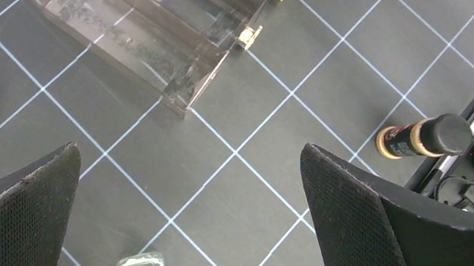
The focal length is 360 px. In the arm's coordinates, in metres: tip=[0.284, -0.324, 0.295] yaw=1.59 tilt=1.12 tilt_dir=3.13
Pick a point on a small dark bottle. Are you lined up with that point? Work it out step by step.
Small dark bottle: pixel (442, 135)
Spot straight below the gripper: (176, 181)
Offset right in the picture ~ 0.254 m
Offset up in the picture ~ 0.038 m
Picture right, in the arm's axes = (cos(yaw), sin(yaw)) = (cos(1.59), sin(1.59)) = (-0.019, 1.000)
Picture up, in the arm's axes = (-sin(yaw), cos(yaw)) = (-1.000, -0.019)
Move = offset right * picture right + offset up * picture up = 0.254 * (-0.019, 1.000) + 0.038 * (-1.000, -0.019) = (-0.043, 0.253) m
New position = tip + move = (0.284, -0.324) + (-0.043, 0.253) = (0.241, -0.071) m
Length of the move = sqrt((-0.043)**2 + 0.253**2) = 0.257 m
Lined up (within 0.02 m)? 0.257 >= 0.02, so no
